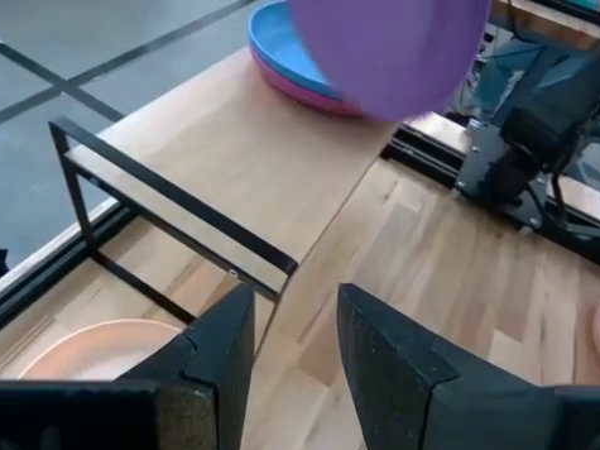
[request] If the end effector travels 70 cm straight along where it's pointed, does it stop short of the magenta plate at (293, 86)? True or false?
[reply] false
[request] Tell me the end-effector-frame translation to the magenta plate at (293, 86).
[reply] 1.7 cm right, 5.2 cm up, 31.2 cm forward
